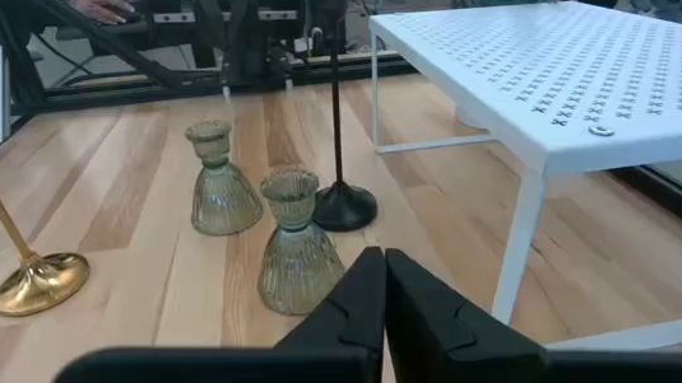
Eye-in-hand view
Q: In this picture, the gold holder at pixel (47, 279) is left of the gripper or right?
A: left
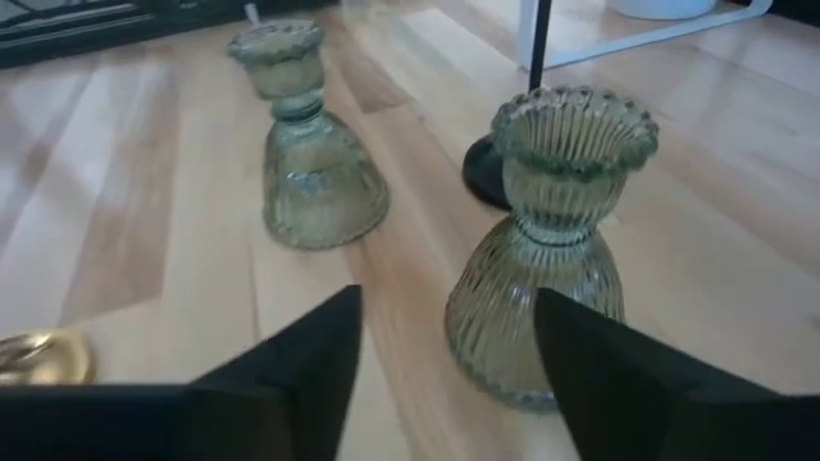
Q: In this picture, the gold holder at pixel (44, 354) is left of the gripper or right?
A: left
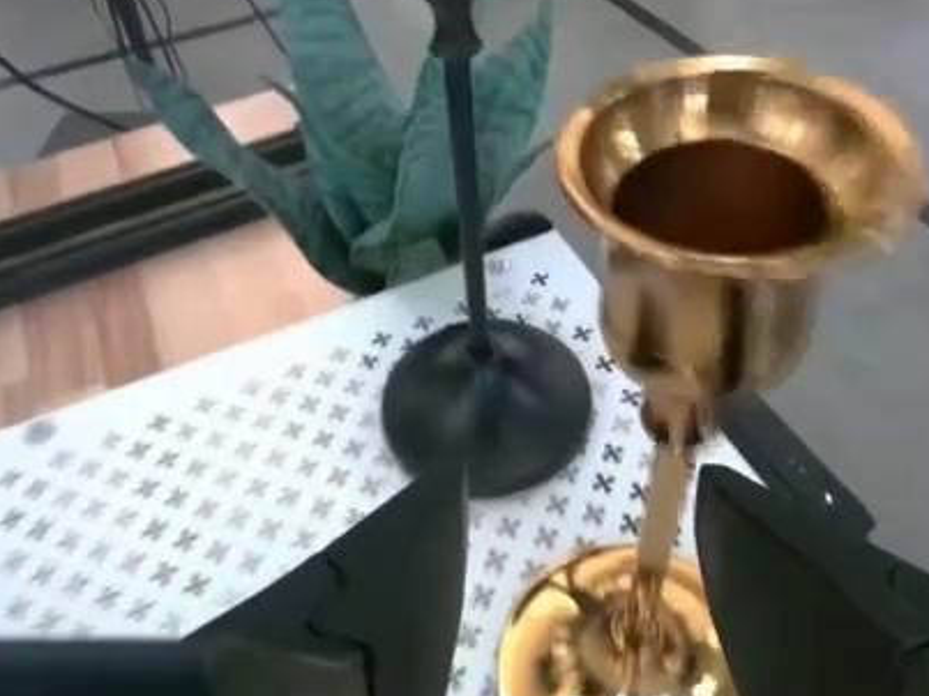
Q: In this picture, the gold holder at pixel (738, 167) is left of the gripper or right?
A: right
